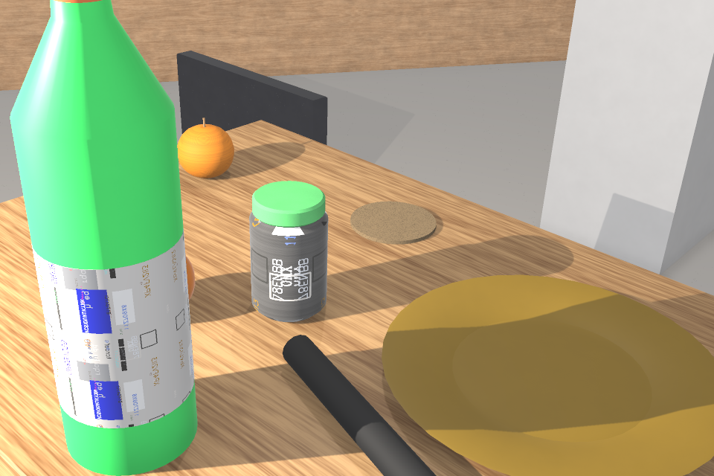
<question>Is the coaster at pixel 393,222 nearer the camera than the jar at pixel 288,251 is? Return a boolean.</question>
<answer>False</answer>
<question>Measure how far the plate at pixel 552,378 and the coaster at pixel 393,222 are from each other. Give it in millimetres. A rough figure will do.</question>
<answer>276mm</answer>
<question>How far away from the viewer does the plate at pixel 552,378 sit, in millimetres? A rough figure will do.</question>
<answer>633mm</answer>
